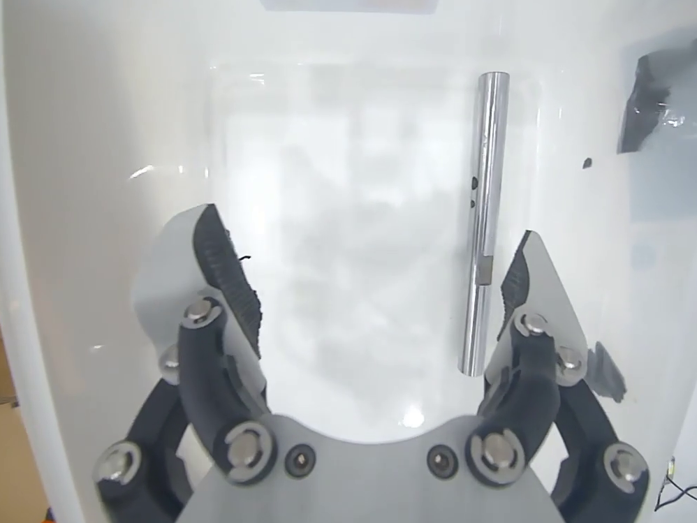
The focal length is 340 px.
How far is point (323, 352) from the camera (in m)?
0.192
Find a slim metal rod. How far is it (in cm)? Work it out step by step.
Position in the image: (485, 224)
Edge pixels: (475, 376), (494, 72)
Size in pixels = √((494 - 475)² + (376 - 72)²) = 305 px
Physical size ≈ 16.3 cm
Distance = focal length · physical size / size in pixels = 340 · 16.3 / 305 = 18.2 cm
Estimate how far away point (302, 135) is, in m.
0.172
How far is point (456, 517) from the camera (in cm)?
5.1
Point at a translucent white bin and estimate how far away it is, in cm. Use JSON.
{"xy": [23, 146], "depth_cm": 9.6}
